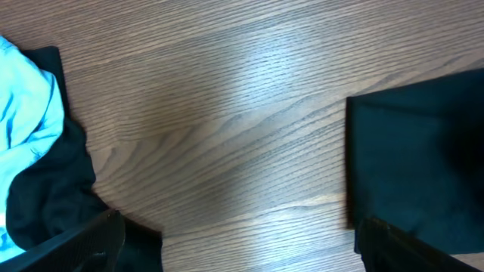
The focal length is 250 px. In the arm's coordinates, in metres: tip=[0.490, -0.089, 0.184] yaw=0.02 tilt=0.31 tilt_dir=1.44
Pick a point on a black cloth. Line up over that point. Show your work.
Black cloth: pixel (53, 202)
Going straight down, the gripper lands at: (233, 142)
Error right in the image ≈ -0.194 m
Error up in the image ≈ -0.063 m
Image right, in the arm's axes = (cos(yaw), sin(yaw)) = (cos(0.02), sin(0.02)) = (1.000, 0.020)
Image up, in the arm's axes = (-sin(yaw), cos(yaw)) = (-0.020, 1.000)
Move = error right · image right + error up · image up = -0.194 · (1.000, 0.020) + (-0.063) · (-0.020, 1.000) = (-0.193, -0.067) m
Goal = tip + move = (0.490, -0.089) + (-0.193, -0.067) = (0.297, -0.156) m
Length of the move = √((-0.193)² + (-0.067)²) = 0.204 m
Lined up to begin with (within 0.02 m)? 0.204 ≥ 0.02, so no
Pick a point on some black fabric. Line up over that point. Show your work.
Black fabric: pixel (416, 128)
Going straight down, the gripper lands at: (233, 142)
Error right in the image ≈ 0.215 m
Error up in the image ≈ 0.019 m
Image right, in the arm's axes = (cos(yaw), sin(yaw)) = (cos(0.02), sin(0.02)) = (1.000, 0.020)
Image up, in the arm's axes = (-sin(yaw), cos(yaw)) = (-0.020, 1.000)
Move = error right · image right + error up · image up = 0.215 · (1.000, 0.020) + 0.019 · (-0.020, 1.000) = (0.215, 0.023) m
Goal = tip + move = (0.490, -0.089) + (0.215, 0.023) = (0.705, -0.066) m
Length of the move = √(0.215² + 0.023²) = 0.216 m
Lined up to begin with (within 0.02 m)? 0.216 ≥ 0.02, so no
